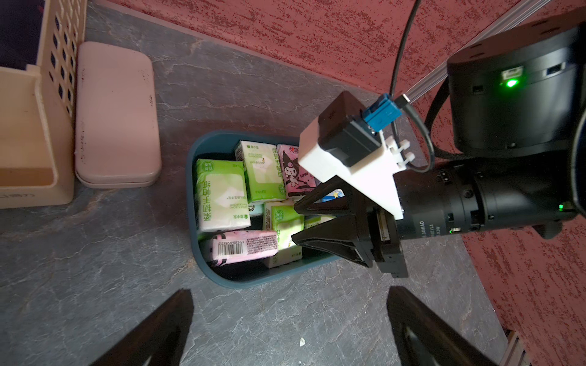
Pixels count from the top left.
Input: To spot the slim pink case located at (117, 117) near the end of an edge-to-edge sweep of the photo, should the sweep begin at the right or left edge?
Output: right
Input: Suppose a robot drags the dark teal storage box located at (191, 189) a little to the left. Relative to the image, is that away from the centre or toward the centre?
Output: away from the centre
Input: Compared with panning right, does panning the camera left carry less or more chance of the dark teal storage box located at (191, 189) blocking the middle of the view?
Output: more
